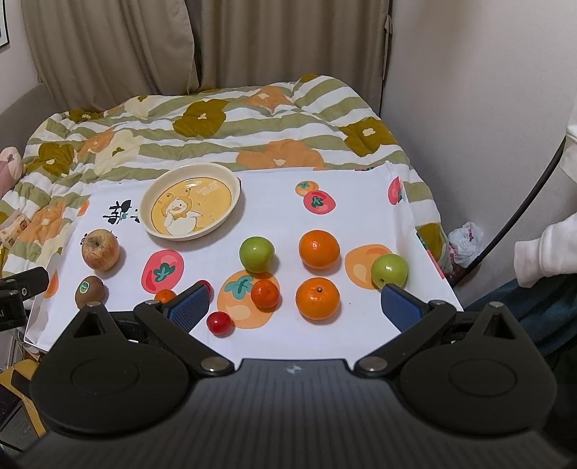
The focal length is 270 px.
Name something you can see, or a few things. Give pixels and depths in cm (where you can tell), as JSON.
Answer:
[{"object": "cherry tomato", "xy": [219, 321], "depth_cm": 32.0}, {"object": "red apple", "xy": [100, 249], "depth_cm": 35.3}, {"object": "cream duck plate", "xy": [230, 180], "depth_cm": 49.8}, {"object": "white sleeve", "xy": [544, 248]}, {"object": "kiwi", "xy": [90, 291], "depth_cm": 32.3}]

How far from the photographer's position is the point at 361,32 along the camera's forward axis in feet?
3.767

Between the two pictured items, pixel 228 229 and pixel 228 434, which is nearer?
pixel 228 434

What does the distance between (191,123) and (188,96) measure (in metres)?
0.232

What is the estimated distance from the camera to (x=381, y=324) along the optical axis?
13.33 inches

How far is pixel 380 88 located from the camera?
1362 millimetres

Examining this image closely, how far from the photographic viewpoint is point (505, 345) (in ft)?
0.165

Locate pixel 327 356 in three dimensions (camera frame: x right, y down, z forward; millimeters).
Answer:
(45, 172, 311)

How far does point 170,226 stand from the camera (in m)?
0.446

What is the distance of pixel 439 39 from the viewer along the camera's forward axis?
2.473 ft

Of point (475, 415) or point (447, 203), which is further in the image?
point (447, 203)

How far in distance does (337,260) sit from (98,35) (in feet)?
5.394

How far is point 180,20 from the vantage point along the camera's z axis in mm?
892

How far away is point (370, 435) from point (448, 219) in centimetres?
108.3

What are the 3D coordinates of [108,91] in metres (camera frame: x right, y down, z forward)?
(-1.128, -0.801, 1.221)

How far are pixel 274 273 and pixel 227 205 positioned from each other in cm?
16.3

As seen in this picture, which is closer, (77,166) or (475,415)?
(475,415)

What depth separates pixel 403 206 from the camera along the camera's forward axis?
1.410 feet
